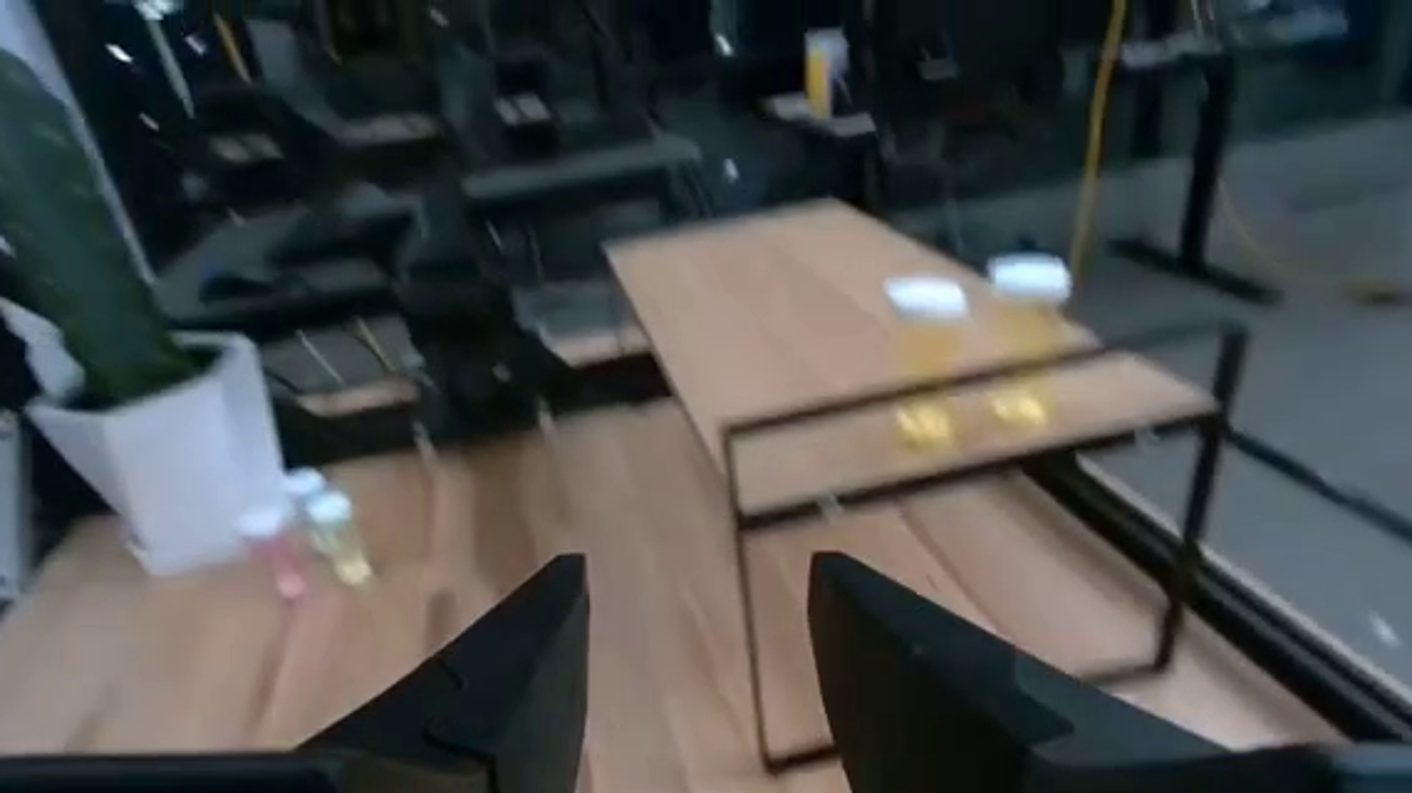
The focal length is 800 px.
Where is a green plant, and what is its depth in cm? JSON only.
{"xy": [16, 144], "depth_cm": 44.9}
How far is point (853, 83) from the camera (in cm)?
231.0
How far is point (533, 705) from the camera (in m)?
0.069
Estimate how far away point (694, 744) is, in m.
0.384
